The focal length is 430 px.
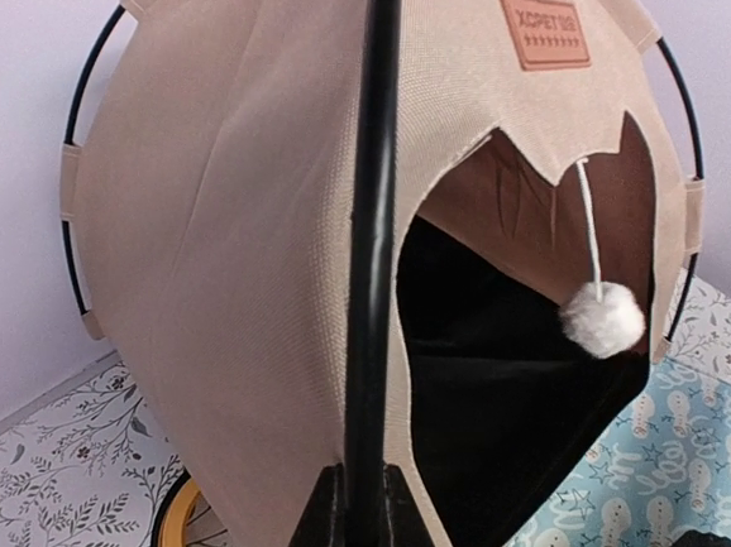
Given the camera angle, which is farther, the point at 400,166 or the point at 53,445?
the point at 53,445

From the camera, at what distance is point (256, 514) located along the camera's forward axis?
0.447 feet

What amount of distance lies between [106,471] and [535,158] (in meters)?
0.45

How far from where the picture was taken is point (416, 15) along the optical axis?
0.318 ft

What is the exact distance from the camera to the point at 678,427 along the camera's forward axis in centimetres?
37.4

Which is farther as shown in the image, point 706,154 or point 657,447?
point 706,154

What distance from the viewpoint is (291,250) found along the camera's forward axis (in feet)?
0.31

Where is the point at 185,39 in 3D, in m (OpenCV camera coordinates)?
(-0.082, -0.106, 0.164)

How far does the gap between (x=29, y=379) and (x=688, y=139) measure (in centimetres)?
97.0

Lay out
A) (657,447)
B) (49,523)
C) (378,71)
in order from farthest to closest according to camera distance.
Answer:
(657,447)
(49,523)
(378,71)

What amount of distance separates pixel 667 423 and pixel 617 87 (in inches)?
15.53

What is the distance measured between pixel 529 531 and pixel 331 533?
35.1cm

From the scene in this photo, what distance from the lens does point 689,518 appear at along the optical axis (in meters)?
0.30

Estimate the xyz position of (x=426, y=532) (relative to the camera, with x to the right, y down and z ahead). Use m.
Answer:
(0.011, 0.045, 0.066)

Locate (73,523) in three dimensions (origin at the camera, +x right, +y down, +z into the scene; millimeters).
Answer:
(-280, 244, 302)

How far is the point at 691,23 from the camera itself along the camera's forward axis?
1.426 feet

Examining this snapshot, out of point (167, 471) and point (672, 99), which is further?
point (672, 99)

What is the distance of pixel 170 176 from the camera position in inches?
6.23

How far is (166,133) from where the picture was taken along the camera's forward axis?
16.4 cm

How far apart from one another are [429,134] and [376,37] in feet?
0.12

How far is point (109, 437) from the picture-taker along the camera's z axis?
0.38m

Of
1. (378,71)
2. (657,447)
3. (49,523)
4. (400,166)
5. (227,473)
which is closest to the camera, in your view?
(378,71)

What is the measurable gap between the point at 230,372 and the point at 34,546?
1.310ft
